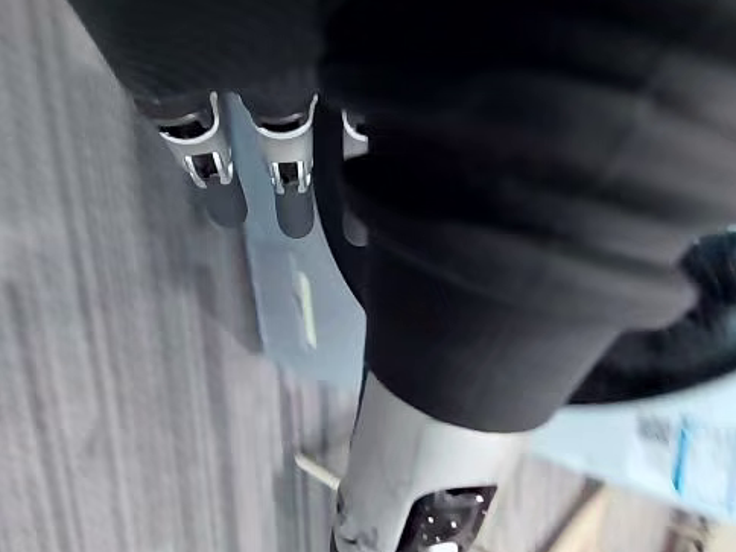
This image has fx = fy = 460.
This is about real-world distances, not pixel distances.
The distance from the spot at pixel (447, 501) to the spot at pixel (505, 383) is 3.8 centimeters.
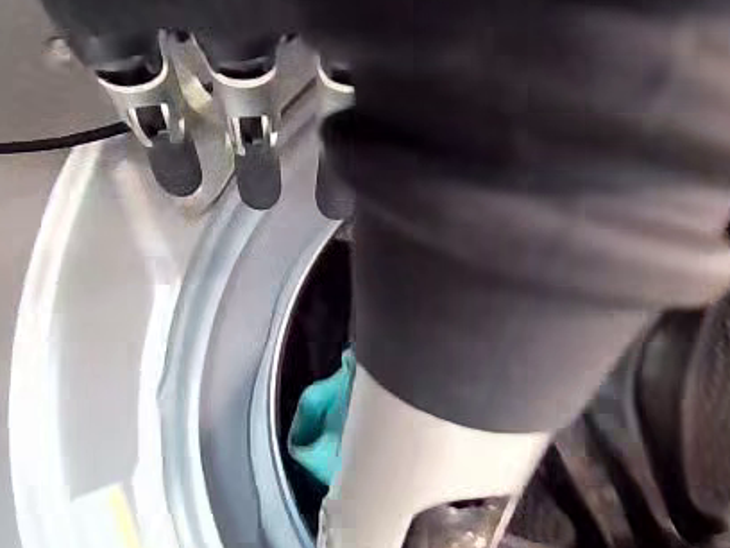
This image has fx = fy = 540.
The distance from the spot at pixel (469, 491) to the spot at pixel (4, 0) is 14.4 centimeters.
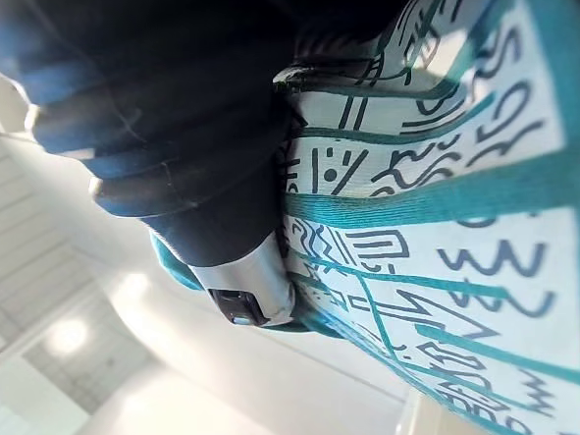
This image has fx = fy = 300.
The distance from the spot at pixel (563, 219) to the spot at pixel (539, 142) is 2.2 centimeters.
